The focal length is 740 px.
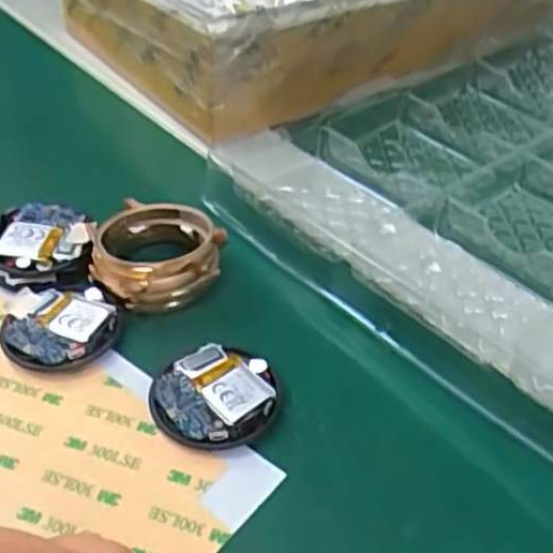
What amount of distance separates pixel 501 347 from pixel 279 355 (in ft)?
0.25

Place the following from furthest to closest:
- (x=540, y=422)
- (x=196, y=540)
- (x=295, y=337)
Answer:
(x=295, y=337), (x=540, y=422), (x=196, y=540)

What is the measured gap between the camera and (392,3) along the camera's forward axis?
386mm

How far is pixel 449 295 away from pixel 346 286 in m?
0.04

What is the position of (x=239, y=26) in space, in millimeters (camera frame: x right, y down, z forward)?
(-17, -116, 339)

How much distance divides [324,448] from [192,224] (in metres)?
0.11

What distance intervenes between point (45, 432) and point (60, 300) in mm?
55

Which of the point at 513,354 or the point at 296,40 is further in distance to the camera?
the point at 296,40

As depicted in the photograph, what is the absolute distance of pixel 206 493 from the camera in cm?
22.2

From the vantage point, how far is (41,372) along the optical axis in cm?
25.4

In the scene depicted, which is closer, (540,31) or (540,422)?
(540,422)

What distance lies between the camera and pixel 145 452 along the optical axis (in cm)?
23.3

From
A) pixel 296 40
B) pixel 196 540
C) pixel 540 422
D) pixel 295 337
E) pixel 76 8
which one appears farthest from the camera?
pixel 76 8

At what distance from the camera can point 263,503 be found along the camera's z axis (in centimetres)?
22.1

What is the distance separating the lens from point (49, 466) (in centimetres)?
23.0

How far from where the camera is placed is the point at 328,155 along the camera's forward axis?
1.166 feet

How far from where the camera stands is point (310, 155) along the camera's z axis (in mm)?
354

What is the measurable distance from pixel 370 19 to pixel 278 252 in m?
0.15

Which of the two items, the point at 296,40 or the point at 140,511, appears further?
the point at 296,40

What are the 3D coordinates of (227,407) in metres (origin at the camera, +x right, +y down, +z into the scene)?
(-0.016, 0.042, 0.239)

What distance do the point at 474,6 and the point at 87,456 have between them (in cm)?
32.9

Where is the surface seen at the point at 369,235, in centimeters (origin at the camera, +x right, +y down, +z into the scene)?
(3.9, -1.7, 31.1)

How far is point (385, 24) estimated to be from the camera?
391mm
